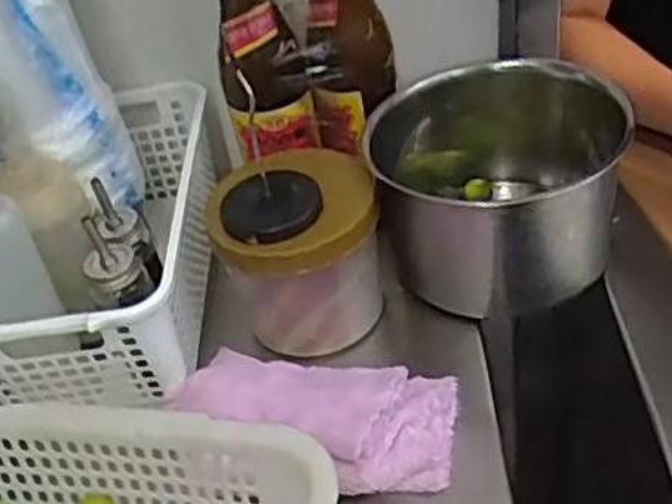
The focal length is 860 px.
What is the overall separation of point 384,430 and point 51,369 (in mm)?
228

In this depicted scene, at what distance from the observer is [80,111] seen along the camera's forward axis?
62.5 centimetres

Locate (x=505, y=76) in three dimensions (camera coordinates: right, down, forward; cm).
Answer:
(13.9, -14.4, 70.5)

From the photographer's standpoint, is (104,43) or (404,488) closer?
(404,488)

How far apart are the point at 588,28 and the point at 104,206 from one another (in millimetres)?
460

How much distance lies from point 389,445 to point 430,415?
34 millimetres

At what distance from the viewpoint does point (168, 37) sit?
721 millimetres

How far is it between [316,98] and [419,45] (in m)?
0.279

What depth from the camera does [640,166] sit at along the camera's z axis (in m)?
0.777

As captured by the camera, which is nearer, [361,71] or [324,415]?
[324,415]

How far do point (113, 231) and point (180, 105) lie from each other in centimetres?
18.2

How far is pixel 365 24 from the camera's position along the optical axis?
634 millimetres

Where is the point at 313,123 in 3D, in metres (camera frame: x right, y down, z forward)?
(-0.018, -0.104, 0.699)

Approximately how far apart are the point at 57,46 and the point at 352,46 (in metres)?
0.212

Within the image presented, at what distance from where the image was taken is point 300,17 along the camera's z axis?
64.7cm

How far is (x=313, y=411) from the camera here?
1.884 ft

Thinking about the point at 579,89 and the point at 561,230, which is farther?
the point at 579,89

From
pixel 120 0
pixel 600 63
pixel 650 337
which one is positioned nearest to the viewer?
pixel 650 337

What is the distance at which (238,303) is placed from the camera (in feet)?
2.159

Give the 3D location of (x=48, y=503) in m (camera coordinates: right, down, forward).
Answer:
(-0.176, 0.153, 0.531)

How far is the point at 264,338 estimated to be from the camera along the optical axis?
656 millimetres

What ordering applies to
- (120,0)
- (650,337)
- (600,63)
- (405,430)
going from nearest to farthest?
(405,430) → (650,337) → (120,0) → (600,63)

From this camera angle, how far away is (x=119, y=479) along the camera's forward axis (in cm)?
51.2
